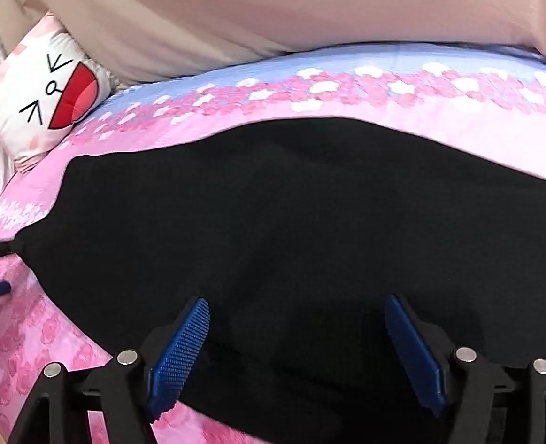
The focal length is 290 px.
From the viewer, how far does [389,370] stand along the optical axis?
0.372 feet

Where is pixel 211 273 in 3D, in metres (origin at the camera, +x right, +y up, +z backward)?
(-0.040, -0.033, -0.181)

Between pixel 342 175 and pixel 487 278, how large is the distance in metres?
0.121

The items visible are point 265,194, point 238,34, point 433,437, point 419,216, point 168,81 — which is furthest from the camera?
point 168,81

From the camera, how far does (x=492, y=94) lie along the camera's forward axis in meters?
0.264

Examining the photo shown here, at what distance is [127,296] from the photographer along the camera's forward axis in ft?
0.627

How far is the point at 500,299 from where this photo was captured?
4.47 inches

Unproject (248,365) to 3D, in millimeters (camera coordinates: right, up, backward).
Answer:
(-14, -74, -136)

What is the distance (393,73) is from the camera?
346mm

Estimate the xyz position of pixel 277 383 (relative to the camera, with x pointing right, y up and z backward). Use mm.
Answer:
(1, -79, -126)

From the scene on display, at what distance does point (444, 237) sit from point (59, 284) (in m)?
0.320

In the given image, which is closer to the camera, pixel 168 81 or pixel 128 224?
pixel 128 224

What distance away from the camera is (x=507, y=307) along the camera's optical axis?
0.109 meters

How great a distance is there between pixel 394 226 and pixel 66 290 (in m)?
0.275

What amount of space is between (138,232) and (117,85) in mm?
624

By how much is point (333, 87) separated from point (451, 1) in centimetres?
22.9

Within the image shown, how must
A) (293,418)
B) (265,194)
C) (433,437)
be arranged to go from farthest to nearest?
(265,194)
(293,418)
(433,437)

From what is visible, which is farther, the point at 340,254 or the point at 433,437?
the point at 340,254

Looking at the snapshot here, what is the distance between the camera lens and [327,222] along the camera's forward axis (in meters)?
0.179

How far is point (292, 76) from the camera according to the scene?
409mm

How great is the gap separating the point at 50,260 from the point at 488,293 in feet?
1.250

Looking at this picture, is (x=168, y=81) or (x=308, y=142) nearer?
(x=308, y=142)

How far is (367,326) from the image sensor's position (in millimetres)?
131
